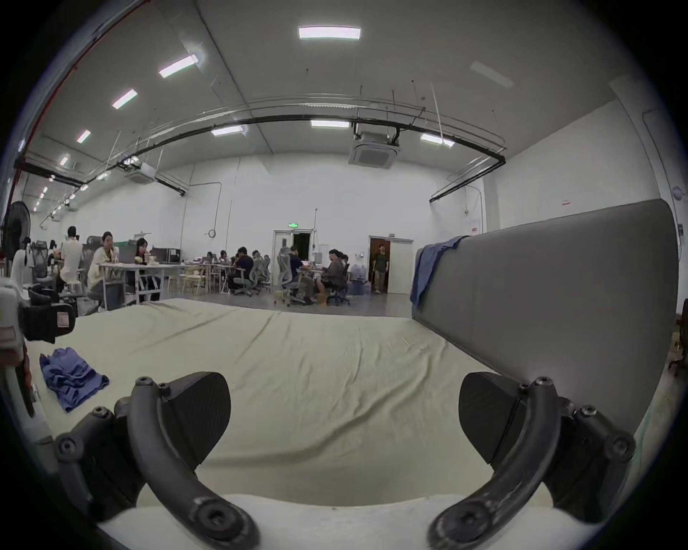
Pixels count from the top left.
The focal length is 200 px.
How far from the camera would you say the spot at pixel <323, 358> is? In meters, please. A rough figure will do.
0.71 meters
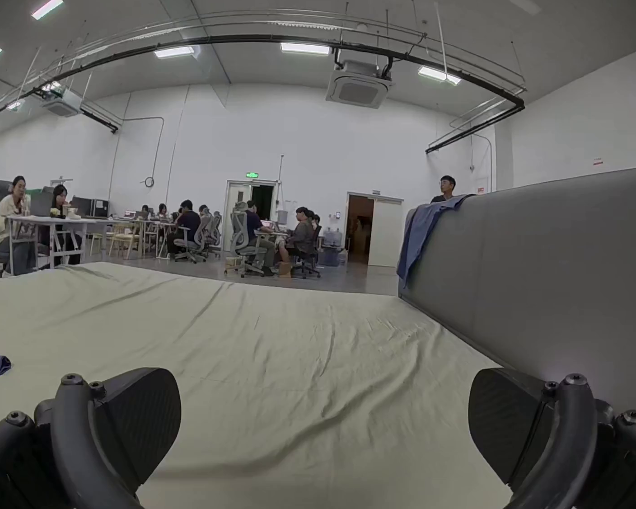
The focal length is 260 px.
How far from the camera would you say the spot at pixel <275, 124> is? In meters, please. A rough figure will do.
6.93 meters
